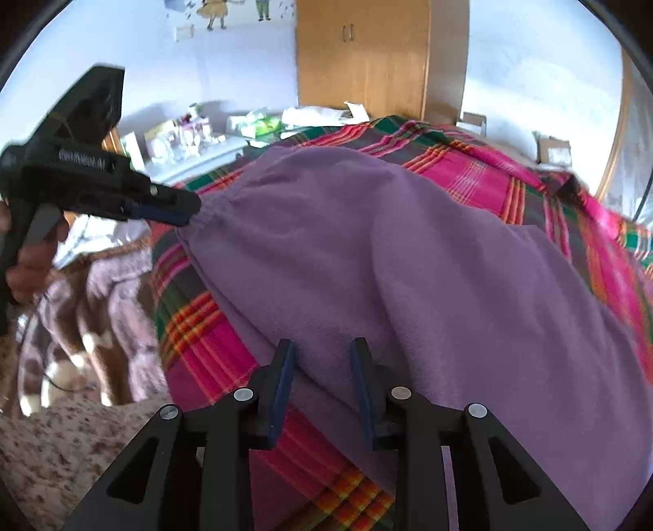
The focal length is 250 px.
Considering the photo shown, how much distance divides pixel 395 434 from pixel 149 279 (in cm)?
64.4

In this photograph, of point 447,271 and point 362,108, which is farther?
point 362,108

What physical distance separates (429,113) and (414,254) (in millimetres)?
1138

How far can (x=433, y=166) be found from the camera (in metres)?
0.30

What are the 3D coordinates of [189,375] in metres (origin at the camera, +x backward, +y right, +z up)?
(-0.123, -0.079, -0.055)

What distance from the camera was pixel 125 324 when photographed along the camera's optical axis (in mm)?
429

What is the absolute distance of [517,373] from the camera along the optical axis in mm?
101

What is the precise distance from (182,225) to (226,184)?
0.363ft

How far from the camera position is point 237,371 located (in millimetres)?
126

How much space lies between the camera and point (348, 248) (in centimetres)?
15.5

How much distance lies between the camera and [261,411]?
72 mm

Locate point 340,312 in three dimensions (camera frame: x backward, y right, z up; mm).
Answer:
(-132, 8, -17)

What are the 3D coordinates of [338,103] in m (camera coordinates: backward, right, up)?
(-1.090, 0.073, 0.938)

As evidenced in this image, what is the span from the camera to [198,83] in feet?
2.71

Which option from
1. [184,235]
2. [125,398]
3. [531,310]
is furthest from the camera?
[125,398]

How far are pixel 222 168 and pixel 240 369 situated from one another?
288 millimetres

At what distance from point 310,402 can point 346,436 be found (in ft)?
0.08

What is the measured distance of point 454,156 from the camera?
336mm

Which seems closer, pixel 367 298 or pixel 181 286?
pixel 367 298

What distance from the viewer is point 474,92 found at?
3.156ft

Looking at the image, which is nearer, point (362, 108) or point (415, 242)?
point (415, 242)

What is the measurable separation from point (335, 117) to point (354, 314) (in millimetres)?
904

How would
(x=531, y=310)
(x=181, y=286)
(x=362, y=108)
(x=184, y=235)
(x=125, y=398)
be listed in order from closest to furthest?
(x=531, y=310)
(x=181, y=286)
(x=184, y=235)
(x=125, y=398)
(x=362, y=108)
